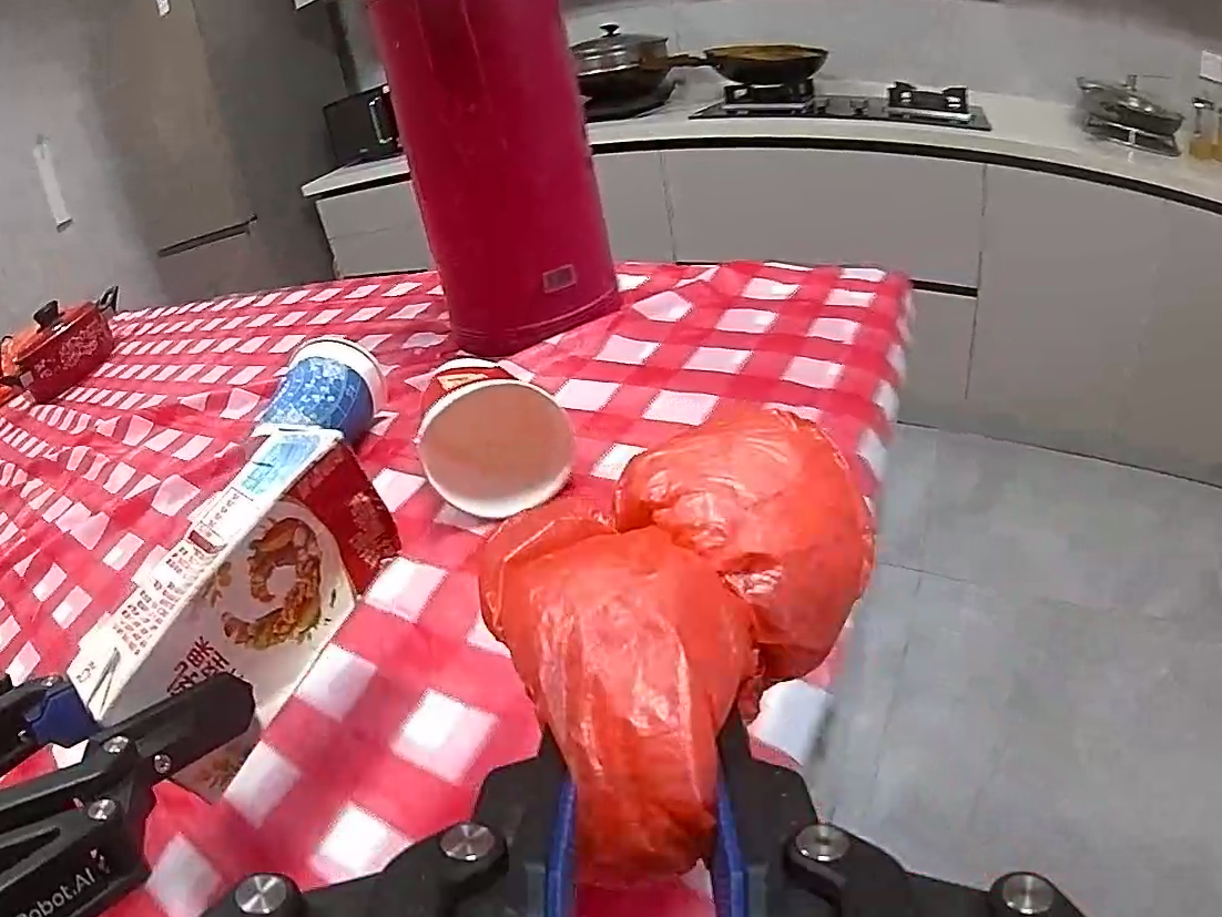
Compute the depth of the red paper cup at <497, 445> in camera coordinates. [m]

0.310 m

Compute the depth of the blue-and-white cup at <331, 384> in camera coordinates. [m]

0.369 m

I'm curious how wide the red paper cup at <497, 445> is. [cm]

7.4 cm

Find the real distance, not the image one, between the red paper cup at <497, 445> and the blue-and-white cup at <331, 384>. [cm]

14.0 cm

